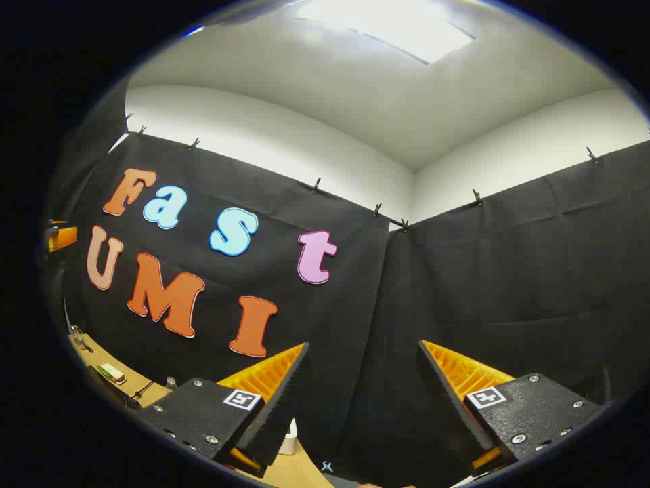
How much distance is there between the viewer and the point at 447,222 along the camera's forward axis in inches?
39.82

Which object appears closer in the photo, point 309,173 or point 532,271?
point 532,271

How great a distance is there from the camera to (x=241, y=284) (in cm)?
88.8

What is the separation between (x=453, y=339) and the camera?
25.43 inches

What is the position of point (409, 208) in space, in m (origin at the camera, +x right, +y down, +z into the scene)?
(0.950, -0.482, 2.399)

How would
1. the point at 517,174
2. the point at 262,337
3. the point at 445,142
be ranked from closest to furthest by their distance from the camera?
the point at 262,337 → the point at 517,174 → the point at 445,142

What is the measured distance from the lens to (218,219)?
97.0 cm

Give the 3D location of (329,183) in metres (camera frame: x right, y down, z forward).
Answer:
(0.032, -0.686, 2.148)

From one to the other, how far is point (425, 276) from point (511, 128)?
5.735 ft

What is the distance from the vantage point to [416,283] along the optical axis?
100.6cm

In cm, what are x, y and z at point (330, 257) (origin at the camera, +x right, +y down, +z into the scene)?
(2.8, 7.0, 107.1)

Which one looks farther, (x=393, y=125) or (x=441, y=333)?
(x=393, y=125)

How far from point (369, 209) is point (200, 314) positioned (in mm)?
1097

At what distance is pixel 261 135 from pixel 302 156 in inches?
20.82

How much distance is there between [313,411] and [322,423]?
0.098 meters

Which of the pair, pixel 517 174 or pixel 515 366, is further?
pixel 517 174

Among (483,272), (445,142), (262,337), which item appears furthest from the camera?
(445,142)

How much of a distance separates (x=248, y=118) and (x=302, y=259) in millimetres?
2071

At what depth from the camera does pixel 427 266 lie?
995mm

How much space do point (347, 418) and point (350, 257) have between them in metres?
0.959

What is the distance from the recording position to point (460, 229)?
2.976 ft

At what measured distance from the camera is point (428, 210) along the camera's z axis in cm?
191.7

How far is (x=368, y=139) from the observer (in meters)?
2.370
